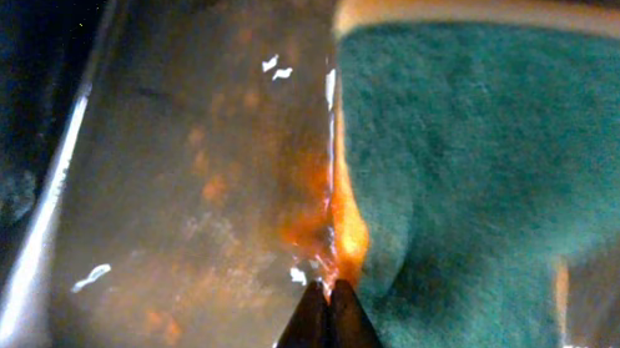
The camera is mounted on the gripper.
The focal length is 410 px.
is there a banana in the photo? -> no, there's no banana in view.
How far are the point at x=310, y=215 and the green sponge at x=519, y=185 from each other in centimetres? Return JSON. -> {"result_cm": 5.4}
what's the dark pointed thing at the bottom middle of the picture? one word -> gripper
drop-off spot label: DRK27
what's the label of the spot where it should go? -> it should go to the spot labelled DRK27.
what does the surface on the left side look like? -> it's a shiny, metallic-looking surface with orange smears on it.
Range to the green sponge at x=519, y=185 in centimetres? Return JSON. -> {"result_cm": 9.8}
